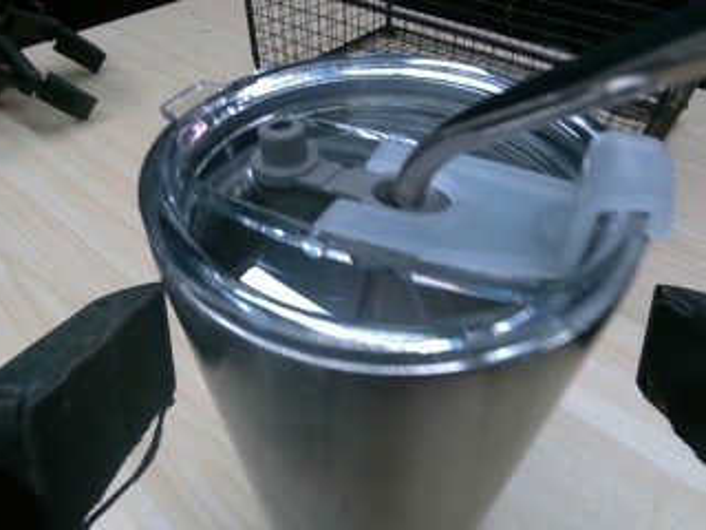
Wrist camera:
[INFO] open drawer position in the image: Not in this picture
